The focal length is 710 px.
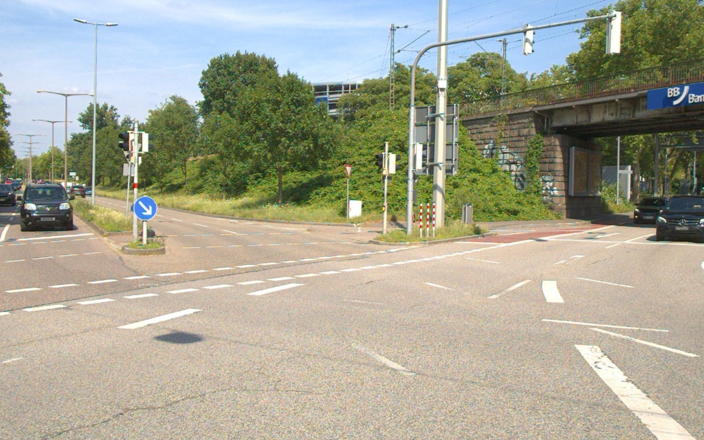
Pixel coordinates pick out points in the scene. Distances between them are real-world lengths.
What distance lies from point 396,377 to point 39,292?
750 centimetres

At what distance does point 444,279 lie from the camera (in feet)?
43.2

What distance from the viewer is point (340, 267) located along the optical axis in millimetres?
15098

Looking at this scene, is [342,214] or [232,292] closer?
[232,292]

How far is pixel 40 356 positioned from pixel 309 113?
120 feet

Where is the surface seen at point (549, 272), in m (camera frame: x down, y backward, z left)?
(1.02, -14.71, -4.06)

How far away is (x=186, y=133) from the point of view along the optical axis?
7071cm

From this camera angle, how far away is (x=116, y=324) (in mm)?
8706

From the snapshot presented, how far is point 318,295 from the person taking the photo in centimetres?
1104

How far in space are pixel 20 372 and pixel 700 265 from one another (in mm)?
14840

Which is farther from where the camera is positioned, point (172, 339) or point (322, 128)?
point (322, 128)

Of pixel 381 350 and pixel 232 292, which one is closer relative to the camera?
pixel 381 350

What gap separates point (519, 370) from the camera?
6.44 m

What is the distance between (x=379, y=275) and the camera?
13.6 meters

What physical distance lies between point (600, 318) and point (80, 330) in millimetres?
6431

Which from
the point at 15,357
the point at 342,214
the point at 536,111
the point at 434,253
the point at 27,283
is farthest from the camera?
the point at 536,111

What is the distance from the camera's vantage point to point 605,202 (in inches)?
2064

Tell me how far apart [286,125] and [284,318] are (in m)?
34.2

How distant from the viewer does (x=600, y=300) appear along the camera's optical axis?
1079cm

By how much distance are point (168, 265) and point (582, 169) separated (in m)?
34.9

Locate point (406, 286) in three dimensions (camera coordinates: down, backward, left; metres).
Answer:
(1.06, -12.01, -0.91)

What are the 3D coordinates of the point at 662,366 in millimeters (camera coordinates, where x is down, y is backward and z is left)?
(1289, -6662, -2870)

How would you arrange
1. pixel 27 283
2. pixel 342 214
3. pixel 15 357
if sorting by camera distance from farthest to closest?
pixel 342 214 > pixel 27 283 > pixel 15 357
